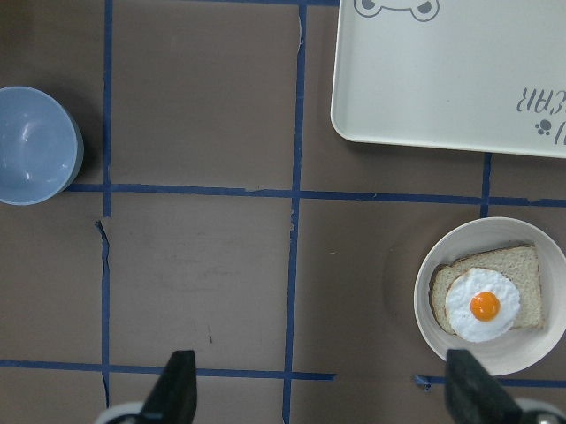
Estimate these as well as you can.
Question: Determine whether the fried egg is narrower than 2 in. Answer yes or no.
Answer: No.

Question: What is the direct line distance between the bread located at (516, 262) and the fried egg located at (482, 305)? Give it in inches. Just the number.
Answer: 2.7

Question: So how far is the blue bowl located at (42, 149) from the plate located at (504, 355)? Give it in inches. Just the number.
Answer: 25.1

